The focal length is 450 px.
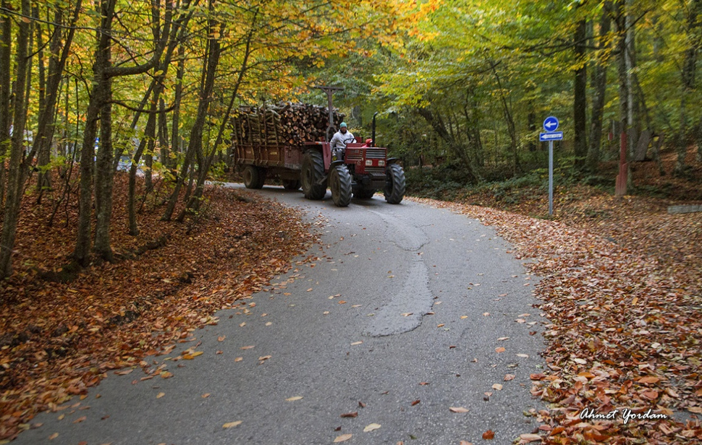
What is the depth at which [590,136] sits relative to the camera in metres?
15.1

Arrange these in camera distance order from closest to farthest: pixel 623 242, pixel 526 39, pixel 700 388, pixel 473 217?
pixel 700 388 → pixel 623 242 → pixel 473 217 → pixel 526 39

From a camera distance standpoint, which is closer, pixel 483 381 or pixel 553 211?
pixel 483 381

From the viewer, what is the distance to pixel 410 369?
3975 mm

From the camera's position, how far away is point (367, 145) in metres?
13.2

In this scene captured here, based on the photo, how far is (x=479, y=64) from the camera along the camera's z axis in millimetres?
14156

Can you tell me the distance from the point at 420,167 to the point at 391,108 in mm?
5972

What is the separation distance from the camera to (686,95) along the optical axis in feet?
43.1

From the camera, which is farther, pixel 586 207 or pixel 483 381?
pixel 586 207

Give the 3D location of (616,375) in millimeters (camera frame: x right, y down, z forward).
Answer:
(2098, 1206, 3553)

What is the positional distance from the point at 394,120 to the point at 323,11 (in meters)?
13.5

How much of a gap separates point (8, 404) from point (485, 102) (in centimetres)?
1846

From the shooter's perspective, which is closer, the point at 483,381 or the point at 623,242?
the point at 483,381

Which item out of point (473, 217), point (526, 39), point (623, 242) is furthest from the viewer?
point (526, 39)

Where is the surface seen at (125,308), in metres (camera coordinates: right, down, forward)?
(-3.05, 1.16, 6.09)

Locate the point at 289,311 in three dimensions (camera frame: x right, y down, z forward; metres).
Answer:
(-0.77, 1.12, 5.69)

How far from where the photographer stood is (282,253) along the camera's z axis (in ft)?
28.1

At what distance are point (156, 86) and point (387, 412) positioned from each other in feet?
25.9

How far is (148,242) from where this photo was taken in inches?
345

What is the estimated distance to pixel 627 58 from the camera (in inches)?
562

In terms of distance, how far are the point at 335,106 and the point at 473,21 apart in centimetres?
863

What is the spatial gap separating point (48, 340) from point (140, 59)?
7.20 meters

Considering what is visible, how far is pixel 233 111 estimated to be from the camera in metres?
13.3
